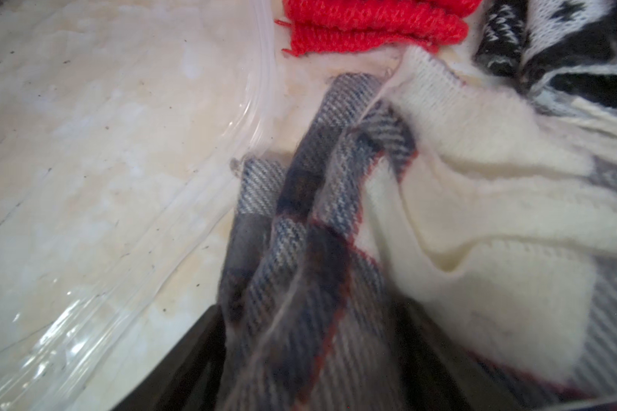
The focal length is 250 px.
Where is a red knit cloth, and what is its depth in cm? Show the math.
Location: (358, 3)
Edge pixels: (283, 6), (477, 6)
Apparent size = 477 - 283 = 194 px
Actual size: about 11.4 cm
Depth = focal length * actual size / apparent size = 250 * 11.4 / 194 = 14.7 cm
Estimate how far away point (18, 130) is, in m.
0.15
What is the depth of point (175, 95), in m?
0.16
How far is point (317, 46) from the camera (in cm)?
16.5
